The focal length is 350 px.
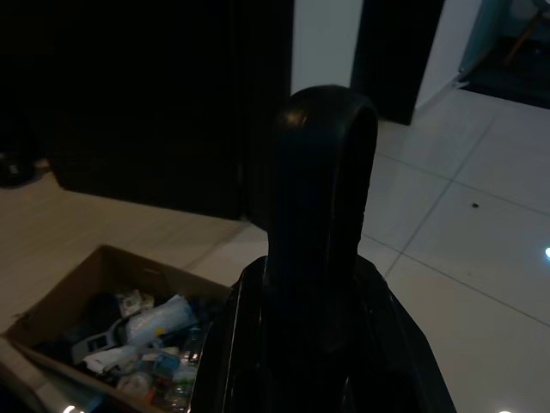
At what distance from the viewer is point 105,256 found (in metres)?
0.843

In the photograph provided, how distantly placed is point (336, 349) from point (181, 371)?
0.684 m

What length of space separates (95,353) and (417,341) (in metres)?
0.779

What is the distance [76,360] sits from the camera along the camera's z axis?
26.79 inches

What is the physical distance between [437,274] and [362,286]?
0.969 metres

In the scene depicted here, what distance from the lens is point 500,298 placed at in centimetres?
87.0

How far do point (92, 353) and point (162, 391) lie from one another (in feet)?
0.551

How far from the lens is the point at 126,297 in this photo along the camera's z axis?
0.858 meters

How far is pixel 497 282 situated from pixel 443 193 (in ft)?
1.201

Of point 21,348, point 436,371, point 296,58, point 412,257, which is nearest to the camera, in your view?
point 436,371

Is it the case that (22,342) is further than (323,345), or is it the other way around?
(22,342)

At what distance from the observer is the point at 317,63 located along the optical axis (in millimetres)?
856

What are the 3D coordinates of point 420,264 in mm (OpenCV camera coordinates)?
(410, 168, 954)

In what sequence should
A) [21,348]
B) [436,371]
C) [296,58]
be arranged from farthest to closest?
[296,58]
[21,348]
[436,371]

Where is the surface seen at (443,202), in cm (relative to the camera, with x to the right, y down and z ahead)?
(56.5, -0.4, 114.1)

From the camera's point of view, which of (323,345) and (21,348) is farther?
(21,348)

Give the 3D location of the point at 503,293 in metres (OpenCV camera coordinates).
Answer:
(0.592, 0.231, 0.879)

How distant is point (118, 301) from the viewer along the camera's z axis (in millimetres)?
843

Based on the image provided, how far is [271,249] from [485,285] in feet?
3.353

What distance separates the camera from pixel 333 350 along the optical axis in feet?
0.228

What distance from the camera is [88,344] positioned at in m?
0.701

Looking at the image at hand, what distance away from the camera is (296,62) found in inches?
31.35

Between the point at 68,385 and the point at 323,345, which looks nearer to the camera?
the point at 323,345
